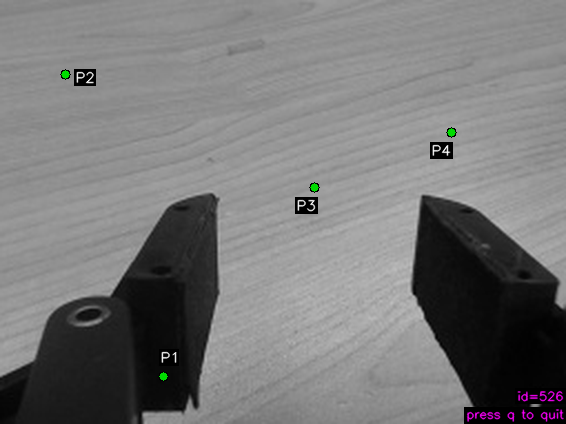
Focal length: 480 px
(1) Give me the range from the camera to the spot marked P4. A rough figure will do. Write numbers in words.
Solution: Twenty-two centimetres.
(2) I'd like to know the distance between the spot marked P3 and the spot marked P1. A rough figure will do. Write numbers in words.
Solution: Twelve centimetres.
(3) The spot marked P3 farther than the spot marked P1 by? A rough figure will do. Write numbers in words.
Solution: Eleven centimetres.
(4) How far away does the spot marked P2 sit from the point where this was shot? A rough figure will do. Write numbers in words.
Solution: Twenty-three centimetres.
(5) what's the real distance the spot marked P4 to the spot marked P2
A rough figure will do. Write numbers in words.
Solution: Eighteen centimetres.
